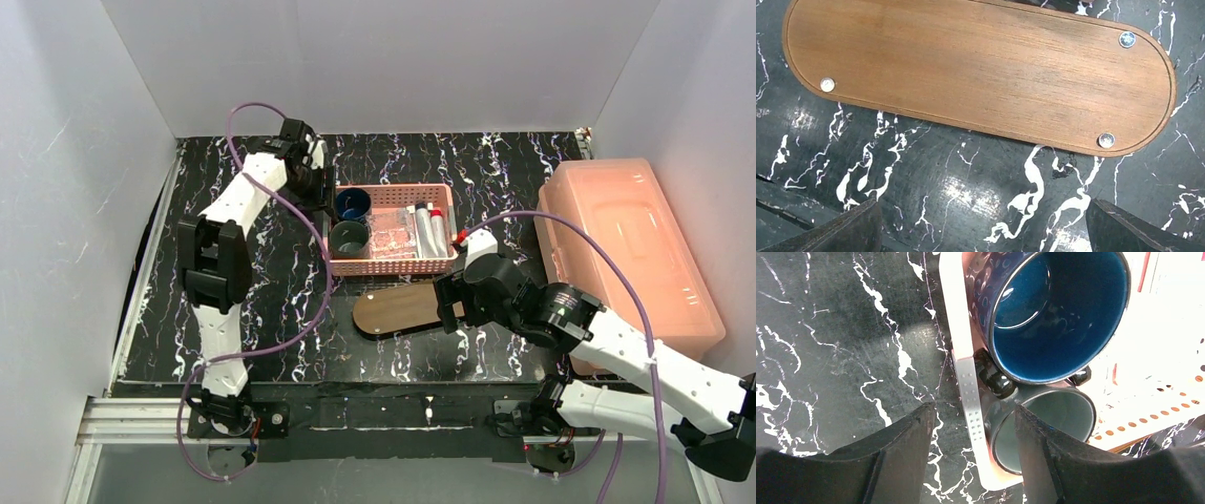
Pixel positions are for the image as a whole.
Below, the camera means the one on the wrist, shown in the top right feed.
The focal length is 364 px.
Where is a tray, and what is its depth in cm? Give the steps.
Position in the image: (977, 60)
Endpoints: (783, 24), (1175, 103)
Span in the image = √((1175 − 783)² + (103 − 24)²) = 400 px
True span ≈ 30.9 cm
Distance from the camera = focal length × true span / span in the image = 364 × 30.9 / 400 = 28.1 cm
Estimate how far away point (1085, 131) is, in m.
0.276
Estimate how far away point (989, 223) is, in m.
0.315
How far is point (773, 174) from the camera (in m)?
0.326
